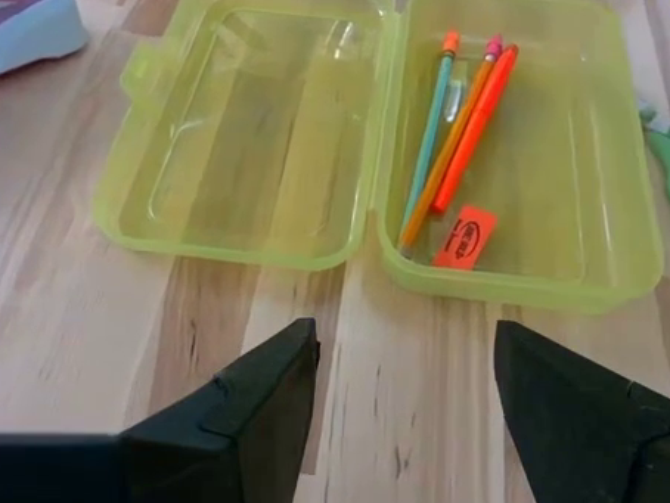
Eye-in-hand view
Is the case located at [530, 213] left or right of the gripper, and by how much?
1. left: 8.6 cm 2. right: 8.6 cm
2
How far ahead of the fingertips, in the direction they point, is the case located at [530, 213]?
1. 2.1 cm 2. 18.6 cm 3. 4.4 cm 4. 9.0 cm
2
